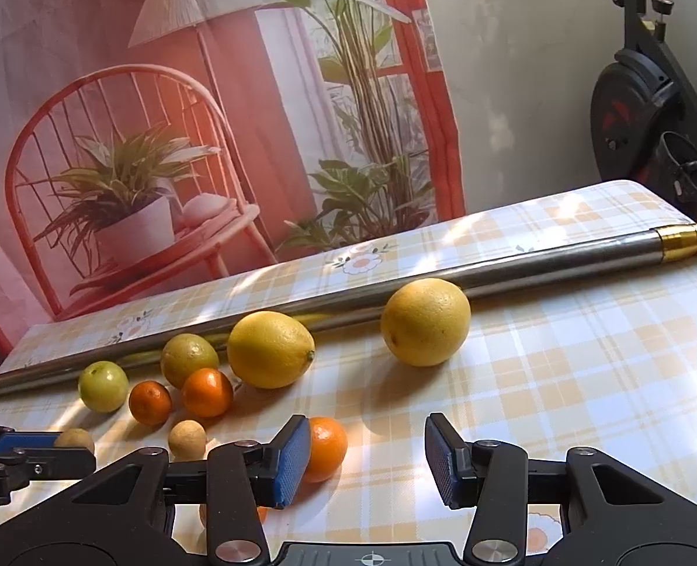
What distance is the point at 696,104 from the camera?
0.633m

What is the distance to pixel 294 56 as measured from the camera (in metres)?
0.714

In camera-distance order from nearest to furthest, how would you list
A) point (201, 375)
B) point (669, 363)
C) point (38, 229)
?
1. point (669, 363)
2. point (201, 375)
3. point (38, 229)

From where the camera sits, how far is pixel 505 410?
234 mm

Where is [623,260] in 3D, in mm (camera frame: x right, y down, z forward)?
(211, -22, 289)

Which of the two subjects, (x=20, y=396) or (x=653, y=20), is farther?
(x=653, y=20)

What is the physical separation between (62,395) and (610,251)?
539 mm

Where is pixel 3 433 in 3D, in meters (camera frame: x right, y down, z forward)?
(-0.209, 0.084, 0.189)

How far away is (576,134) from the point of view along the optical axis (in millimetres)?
1227

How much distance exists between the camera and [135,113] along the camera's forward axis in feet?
1.997

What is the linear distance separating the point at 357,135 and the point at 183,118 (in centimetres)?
34.4

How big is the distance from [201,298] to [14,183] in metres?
0.421

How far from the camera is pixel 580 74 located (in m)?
1.124

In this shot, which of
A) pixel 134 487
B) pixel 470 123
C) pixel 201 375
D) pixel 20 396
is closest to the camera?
pixel 134 487

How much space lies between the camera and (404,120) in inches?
34.18

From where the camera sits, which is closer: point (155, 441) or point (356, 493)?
point (356, 493)

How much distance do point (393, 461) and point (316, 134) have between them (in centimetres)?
69.1

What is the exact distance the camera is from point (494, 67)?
116.8cm

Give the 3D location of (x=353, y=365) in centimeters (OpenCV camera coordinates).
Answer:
(0.3, 5.8, 30.5)

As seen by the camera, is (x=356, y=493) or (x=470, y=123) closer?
(x=356, y=493)

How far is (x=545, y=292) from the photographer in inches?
12.11

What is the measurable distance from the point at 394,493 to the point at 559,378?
121 mm

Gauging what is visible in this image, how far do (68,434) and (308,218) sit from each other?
2.249 ft
